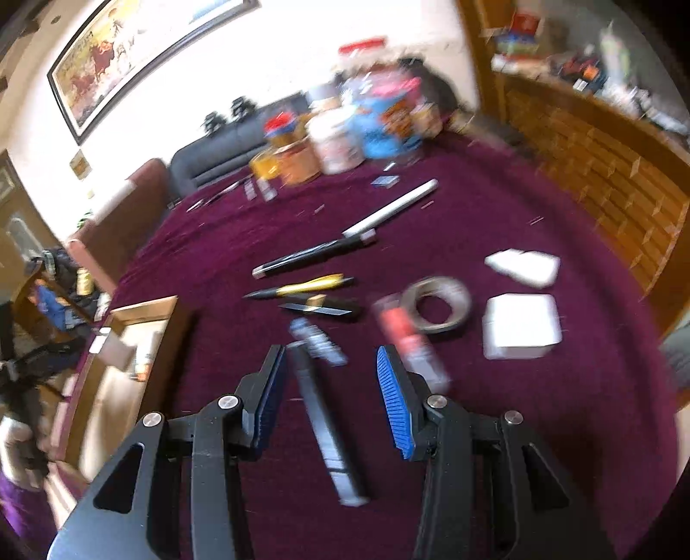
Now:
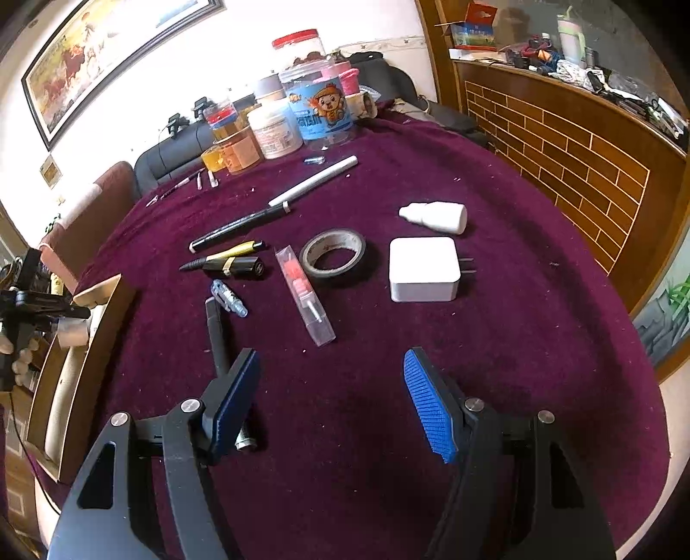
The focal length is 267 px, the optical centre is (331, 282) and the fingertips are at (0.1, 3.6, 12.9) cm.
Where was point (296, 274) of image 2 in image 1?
[409, 329]
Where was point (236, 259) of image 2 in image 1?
[325, 298]
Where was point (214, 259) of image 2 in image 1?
[292, 292]
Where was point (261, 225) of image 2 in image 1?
[340, 255]
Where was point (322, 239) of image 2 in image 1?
[421, 286]
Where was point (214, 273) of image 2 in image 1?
[299, 311]
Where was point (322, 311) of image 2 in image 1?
[443, 373]
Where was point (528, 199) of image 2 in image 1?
[605, 254]
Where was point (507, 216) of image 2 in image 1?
[585, 270]
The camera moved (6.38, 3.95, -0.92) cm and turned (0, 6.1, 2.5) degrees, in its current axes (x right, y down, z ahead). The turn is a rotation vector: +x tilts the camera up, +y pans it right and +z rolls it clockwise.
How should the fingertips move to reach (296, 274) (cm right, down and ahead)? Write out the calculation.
Match in image 1: (409, 329)
Lens distortion: small
With the camera's turn undone = (409, 329) rotated by (0, -6.1, -2.5) degrees = (381, 325)
Disparity in x = 381 - 296 = 85 px
Pixels from centre = 381 - 331 = 50 px
Depth = (focal length × move right - pixels from centre × move ahead) / disparity = (267 × 6.38 - 50 × (-0.92)) / 85 = (1703.46 - (-46)) / 85 = 1749.46 / 85 = 20.6 cm
Right of the camera = (x - centre x) × depth / focal length = (296 - 331) × 20.6 / 267 = -2.7 cm
Down from the camera = (y - centre y) × depth / focal length = (274 - 282) × 20.6 / 267 = -0.6 cm
From the fingertips = (right, down, depth) - fingertips = (-2.7, -0.6, 20.6) - (0.1, 3.6, 12.9) = (-2.8, -4.2, 7.7) cm
Between the fingers? no
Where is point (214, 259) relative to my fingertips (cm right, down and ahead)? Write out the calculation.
Match in image 1: (292, 292)
Lens distortion: too large to triangulate
Depth ≈ 26.7 cm
Right of the camera ≈ -12.6 cm
Down from the camera ≈ -2.5 cm
From the fingertips = (right, down, depth) - fingertips = (-12.6, -2.5, 26.7) - (0.1, 3.6, 12.9) = (-12.7, -6.1, 13.8) cm
Between the fingers? no
